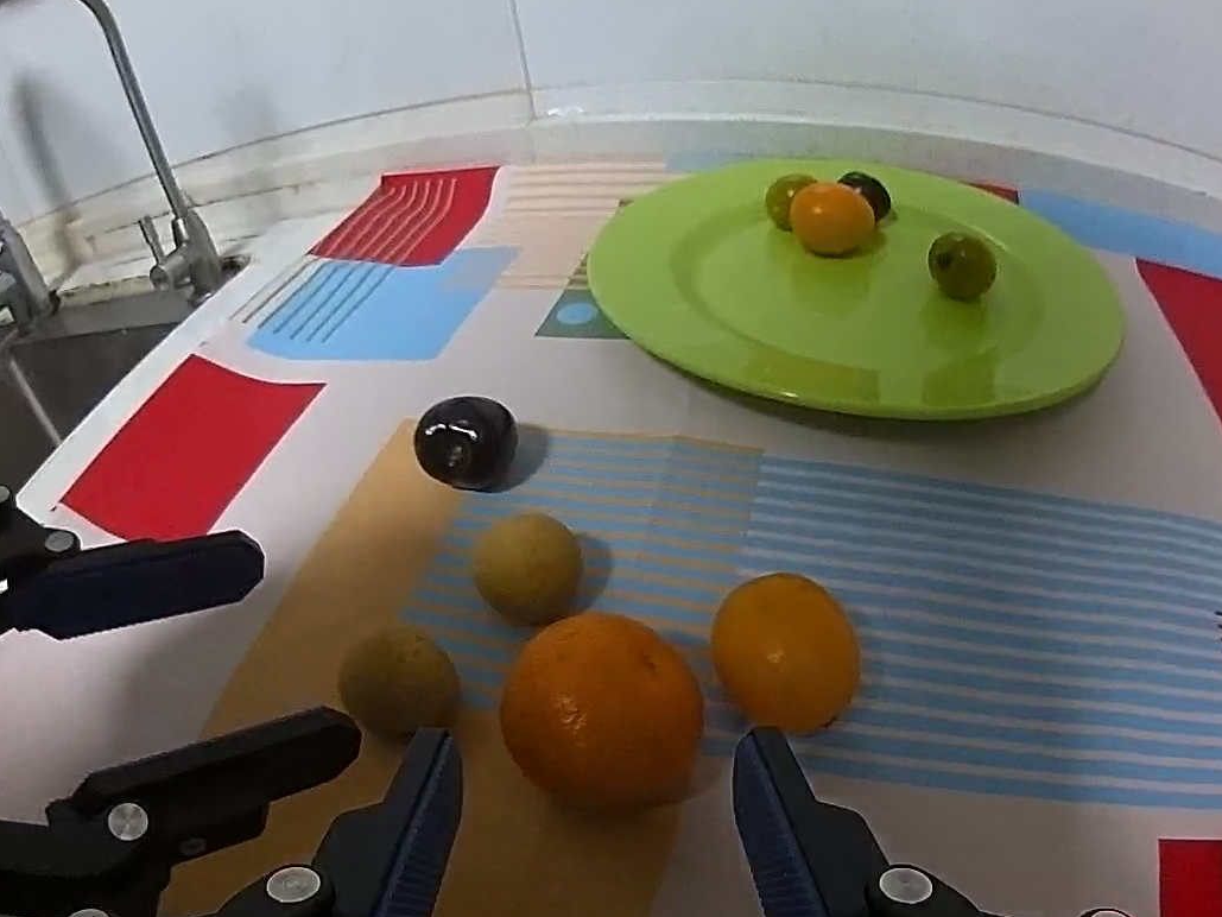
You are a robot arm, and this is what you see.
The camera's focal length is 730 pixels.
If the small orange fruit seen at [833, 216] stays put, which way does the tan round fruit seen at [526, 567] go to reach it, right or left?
right
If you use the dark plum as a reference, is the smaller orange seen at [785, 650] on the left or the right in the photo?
right
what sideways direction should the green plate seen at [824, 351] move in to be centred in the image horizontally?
left
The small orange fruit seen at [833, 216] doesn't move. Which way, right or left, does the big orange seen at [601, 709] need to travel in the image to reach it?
right
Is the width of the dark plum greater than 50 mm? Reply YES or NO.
NO
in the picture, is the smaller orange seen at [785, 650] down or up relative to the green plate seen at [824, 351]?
down
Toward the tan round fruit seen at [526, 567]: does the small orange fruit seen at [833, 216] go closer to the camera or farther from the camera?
closer
